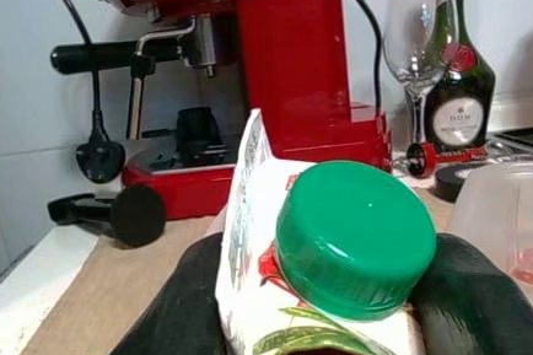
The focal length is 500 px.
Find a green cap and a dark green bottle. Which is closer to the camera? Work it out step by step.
Green cap: pixel (354, 230), depth ≈ 7.7 cm
Dark green bottle: pixel (458, 103), depth ≈ 55.6 cm
Depths: 7.7 < 55.6
Closer to the camera: green cap
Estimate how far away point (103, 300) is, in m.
0.316
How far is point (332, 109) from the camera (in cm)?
45.9
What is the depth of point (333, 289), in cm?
7.5
